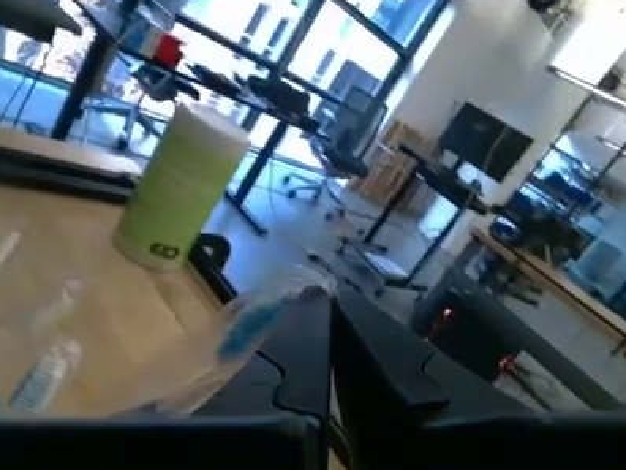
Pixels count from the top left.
Operator: Pixel 10,19 and pixel 299,244: distance (meters)?
Robot: 2.67
Operator: Depth comparison between pixel 299,244 and pixel 65,435: which is farther?
Robot: pixel 299,244
Operator: whats closer to the camera pixel 413,244 or pixel 95,136
Robot: pixel 95,136
Operator: Quick one: depth of pixel 10,19 (meters)?
Robot: 0.92
